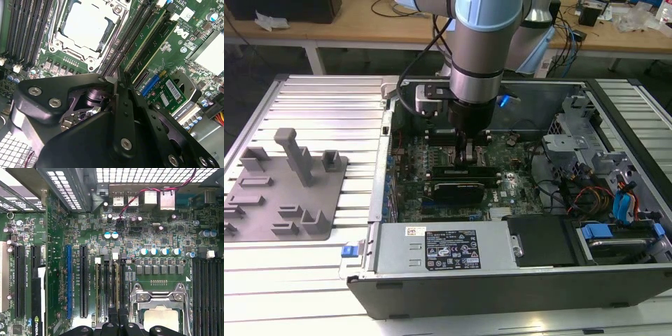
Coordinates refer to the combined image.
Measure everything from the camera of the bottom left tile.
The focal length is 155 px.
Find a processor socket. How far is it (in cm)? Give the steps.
Pixel: (160, 313)
Opposite edges: (144, 318), (178, 318)
Size in the image = 178 - 144 = 34 px
Actual size ≈ 4.2 cm
Depth = focal length · actual size / size in the image = 155 · 4.2 / 34 = 19.1 cm
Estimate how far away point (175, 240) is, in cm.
20.0
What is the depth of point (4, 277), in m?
0.19
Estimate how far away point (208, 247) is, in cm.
19.9
